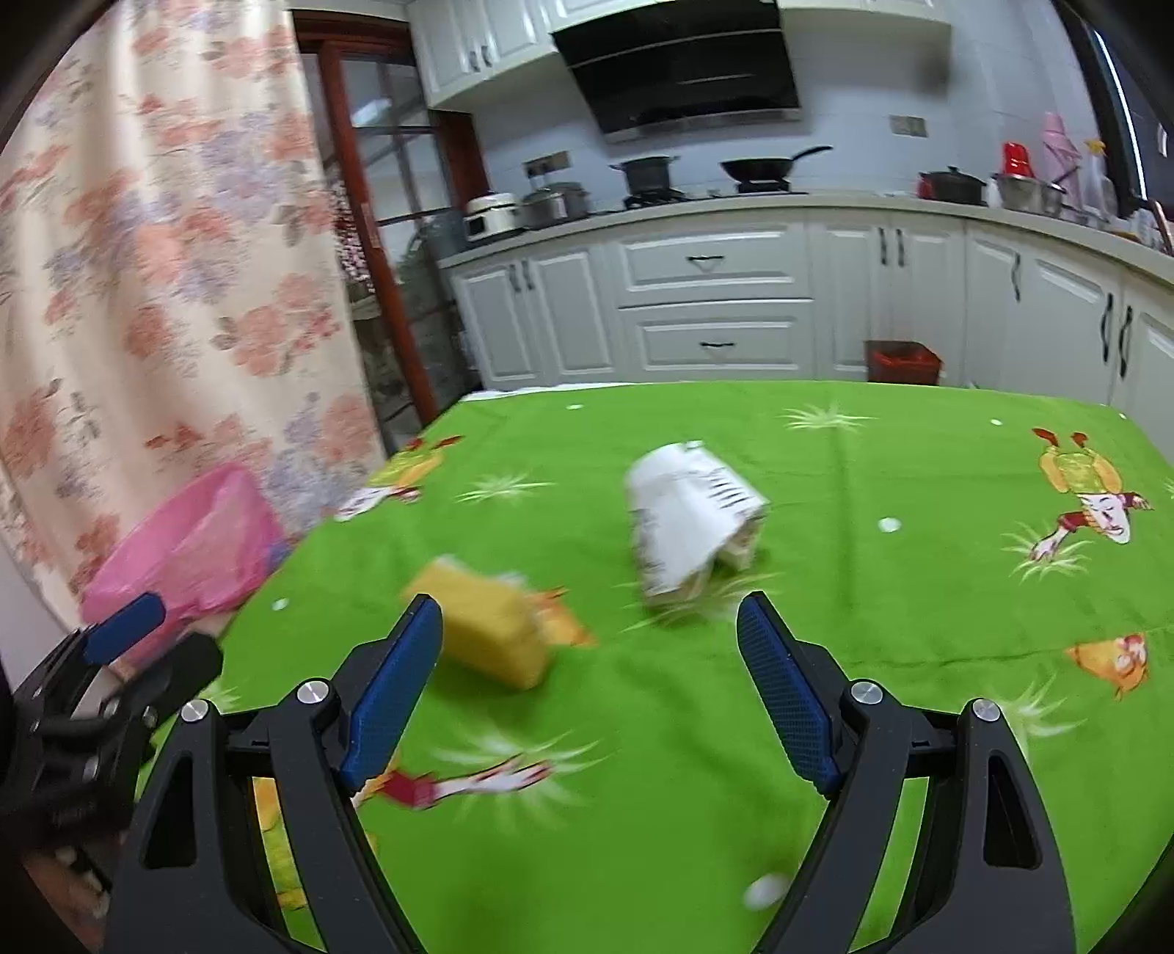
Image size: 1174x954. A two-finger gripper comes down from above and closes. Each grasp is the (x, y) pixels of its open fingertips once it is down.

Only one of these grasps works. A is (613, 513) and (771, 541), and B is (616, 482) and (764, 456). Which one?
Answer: A

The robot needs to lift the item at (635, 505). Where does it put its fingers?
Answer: [[611, 536], [786, 514]]

